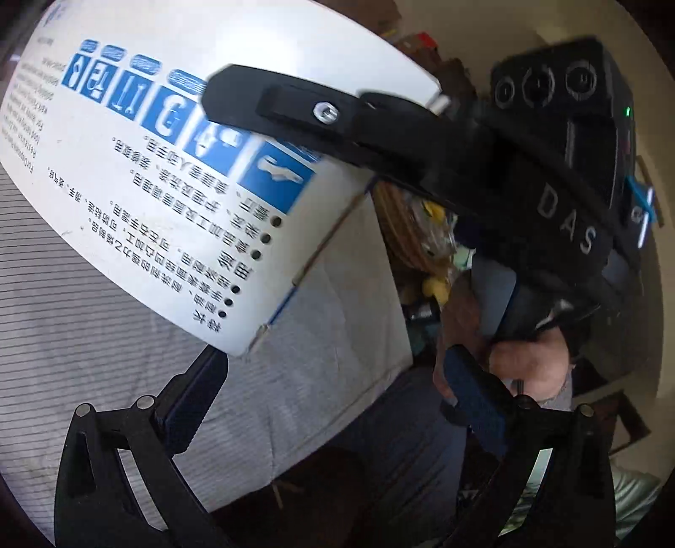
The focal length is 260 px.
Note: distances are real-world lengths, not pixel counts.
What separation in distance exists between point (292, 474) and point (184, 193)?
267mm

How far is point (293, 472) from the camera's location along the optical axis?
20.4 cm

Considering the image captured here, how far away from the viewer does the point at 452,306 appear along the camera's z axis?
0.390ft

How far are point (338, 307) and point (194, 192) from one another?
294 millimetres

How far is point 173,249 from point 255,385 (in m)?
0.179

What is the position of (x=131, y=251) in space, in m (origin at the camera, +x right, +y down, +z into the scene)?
(-0.068, -0.007, 0.067)

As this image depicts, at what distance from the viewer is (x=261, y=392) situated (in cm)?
21.3

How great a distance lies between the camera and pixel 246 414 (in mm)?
191

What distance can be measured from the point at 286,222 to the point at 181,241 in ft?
0.111

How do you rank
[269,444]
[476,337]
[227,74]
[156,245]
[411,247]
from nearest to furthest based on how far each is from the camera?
[227,74] → [156,245] → [476,337] → [269,444] → [411,247]

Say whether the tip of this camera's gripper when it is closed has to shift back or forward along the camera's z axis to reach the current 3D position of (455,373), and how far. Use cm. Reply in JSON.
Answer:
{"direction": "back", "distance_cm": 3.8}

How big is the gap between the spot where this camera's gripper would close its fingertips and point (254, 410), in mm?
133

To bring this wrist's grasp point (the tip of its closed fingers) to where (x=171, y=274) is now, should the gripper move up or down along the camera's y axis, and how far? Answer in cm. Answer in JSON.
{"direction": "up", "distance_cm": 3.4}

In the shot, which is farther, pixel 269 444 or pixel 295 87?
pixel 269 444

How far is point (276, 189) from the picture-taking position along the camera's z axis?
6.8 cm

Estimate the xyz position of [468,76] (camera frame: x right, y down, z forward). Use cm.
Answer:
(132.7, -194.5, 178.2)

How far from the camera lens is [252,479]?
16.7cm

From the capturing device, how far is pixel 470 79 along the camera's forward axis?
5.864 ft

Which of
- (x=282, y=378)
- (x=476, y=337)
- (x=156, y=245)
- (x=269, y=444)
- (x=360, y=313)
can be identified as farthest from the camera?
(x=360, y=313)

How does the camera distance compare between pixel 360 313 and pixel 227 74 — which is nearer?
pixel 227 74

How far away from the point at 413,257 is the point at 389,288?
9.3 cm

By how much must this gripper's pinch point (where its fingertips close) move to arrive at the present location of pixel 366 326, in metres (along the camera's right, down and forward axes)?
(0.049, 0.051, 0.261)

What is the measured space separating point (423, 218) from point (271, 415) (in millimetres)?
457

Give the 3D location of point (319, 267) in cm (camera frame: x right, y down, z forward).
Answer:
(-2.0, -0.5, 33.5)

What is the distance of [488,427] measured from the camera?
0.200 feet

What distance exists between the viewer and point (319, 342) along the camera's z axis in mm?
296

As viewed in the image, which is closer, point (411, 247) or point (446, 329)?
point (446, 329)
